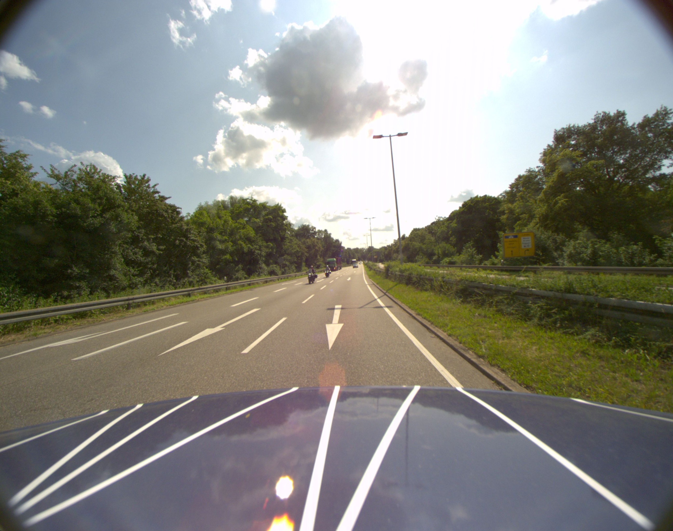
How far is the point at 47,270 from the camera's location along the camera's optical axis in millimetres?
10338

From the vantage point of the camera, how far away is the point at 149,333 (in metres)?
7.05

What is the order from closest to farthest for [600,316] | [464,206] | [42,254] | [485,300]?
[600,316]
[485,300]
[42,254]
[464,206]

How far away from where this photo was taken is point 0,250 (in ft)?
29.2

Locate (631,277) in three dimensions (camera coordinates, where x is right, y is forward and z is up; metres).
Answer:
(17.41, 14.03, -0.55)

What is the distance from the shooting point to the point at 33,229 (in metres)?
9.57

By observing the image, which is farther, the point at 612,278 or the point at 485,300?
the point at 612,278

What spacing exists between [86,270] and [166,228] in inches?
280

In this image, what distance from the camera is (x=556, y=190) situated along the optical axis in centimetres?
2454

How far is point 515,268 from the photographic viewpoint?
66.2ft

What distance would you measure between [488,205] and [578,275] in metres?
47.1

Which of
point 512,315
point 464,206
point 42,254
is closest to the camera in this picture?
point 512,315

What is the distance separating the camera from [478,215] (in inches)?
2304

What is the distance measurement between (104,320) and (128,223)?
20.9 ft

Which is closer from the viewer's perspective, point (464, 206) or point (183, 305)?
point (183, 305)

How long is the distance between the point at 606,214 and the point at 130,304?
148ft

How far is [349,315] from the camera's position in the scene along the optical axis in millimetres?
7859

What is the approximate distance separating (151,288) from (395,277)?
1682cm

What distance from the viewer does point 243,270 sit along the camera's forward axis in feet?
102

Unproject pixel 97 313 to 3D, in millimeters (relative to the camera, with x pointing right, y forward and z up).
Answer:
(-9748, 9574, -1855)

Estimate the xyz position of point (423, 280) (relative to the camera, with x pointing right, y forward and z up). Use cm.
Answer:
(405, 1122, -57)

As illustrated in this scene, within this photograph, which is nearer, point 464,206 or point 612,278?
point 612,278

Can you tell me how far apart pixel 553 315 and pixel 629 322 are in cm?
106
